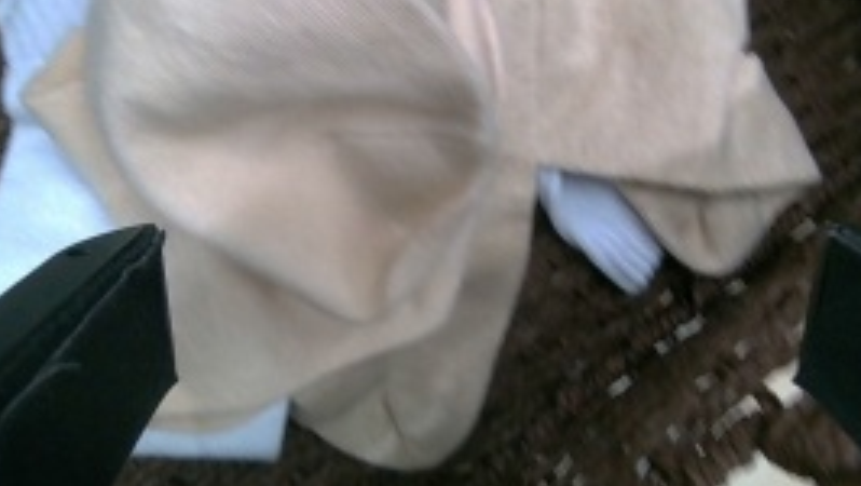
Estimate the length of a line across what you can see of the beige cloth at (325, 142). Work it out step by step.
True span: about 19.5 cm
Endpoints: (63, 142), (801, 142)
Span in pixels = 801 - 63 = 738 px
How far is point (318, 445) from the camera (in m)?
0.19
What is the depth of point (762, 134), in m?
0.20
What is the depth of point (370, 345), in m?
0.17
